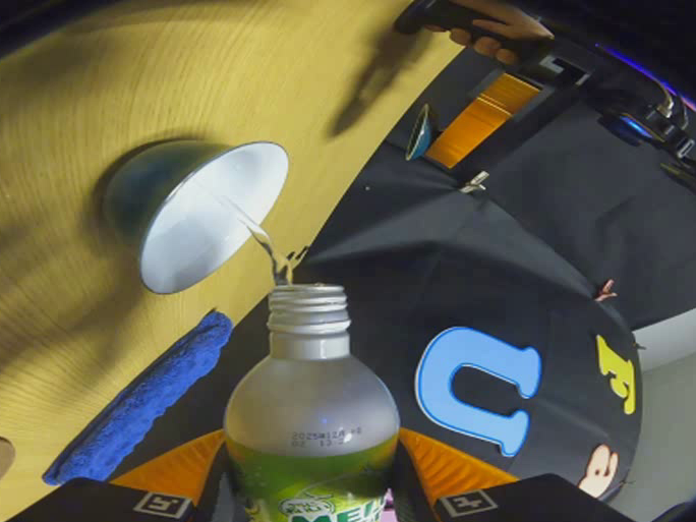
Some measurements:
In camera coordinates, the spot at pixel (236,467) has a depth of 8.7 cm.
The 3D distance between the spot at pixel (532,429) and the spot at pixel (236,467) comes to 64.9 cm.
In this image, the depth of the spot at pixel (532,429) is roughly 49.0 cm.
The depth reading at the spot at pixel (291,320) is 10.0 cm.
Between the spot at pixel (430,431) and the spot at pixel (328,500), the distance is 53.0 cm.
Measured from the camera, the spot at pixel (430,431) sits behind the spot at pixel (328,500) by 42.9 cm.
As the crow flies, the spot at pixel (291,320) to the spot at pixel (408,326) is 50.0 cm.
